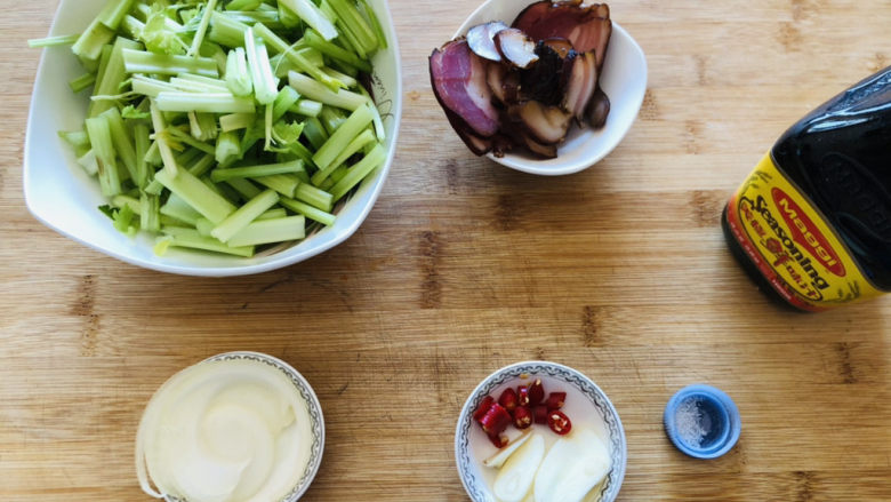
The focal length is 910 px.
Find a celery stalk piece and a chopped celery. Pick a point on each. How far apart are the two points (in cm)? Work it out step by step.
Celery stalk piece: at (168, 64), depth ≈ 35.8 cm
Chopped celery: at (203, 102), depth ≈ 34.7 cm
Gap in the image plane ≈ 2.4 cm
Depth gap = 35.8 - 34.7 = 1.1 cm
Total distance = sqrt(gap in the image plane^2 + depth gap^2) = sqrt(2.4^2 + 1.1^2) = 2.6 cm
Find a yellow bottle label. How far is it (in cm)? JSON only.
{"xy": [794, 242], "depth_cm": 36.4}
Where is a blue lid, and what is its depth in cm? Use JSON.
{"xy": [701, 421], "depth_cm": 39.4}
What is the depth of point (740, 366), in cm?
39.8
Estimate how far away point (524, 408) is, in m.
0.38
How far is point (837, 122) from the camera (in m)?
0.34
